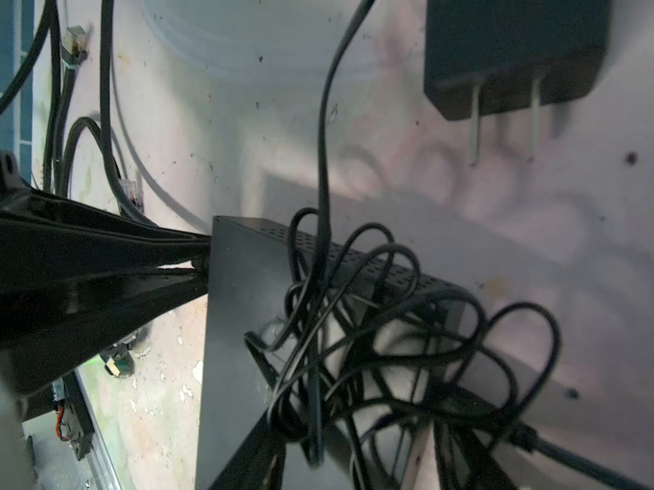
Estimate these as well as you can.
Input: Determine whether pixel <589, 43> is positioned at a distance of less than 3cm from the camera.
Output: Nope.
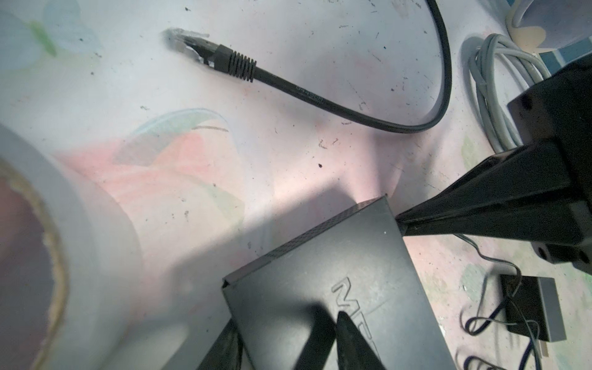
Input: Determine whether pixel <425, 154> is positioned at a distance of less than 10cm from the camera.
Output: Nope.
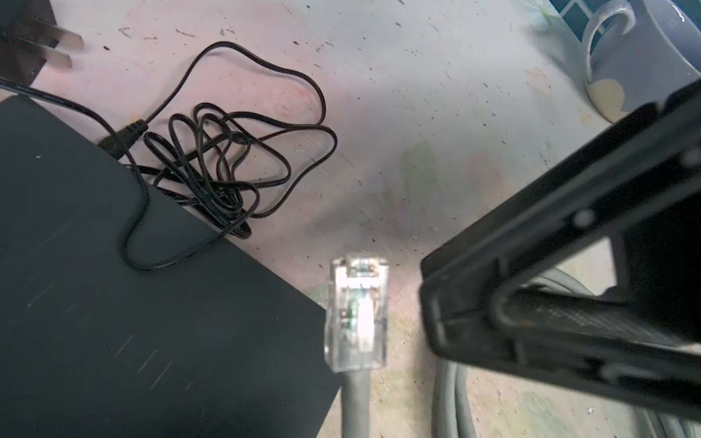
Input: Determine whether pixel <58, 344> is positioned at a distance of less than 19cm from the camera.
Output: Yep.
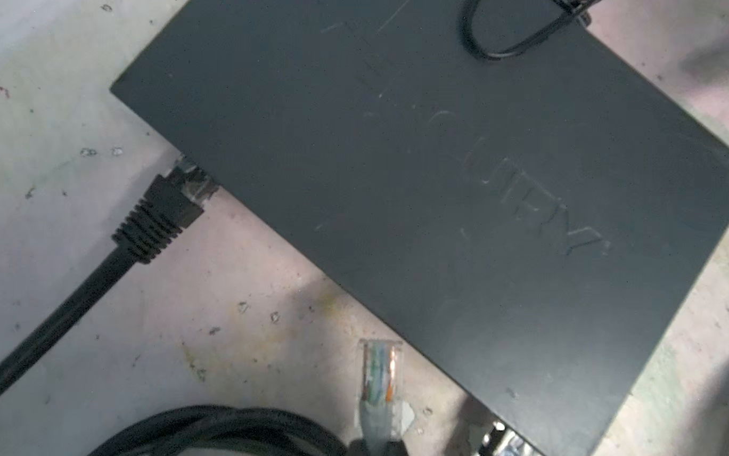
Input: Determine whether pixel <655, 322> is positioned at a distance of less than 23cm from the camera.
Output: Yep.
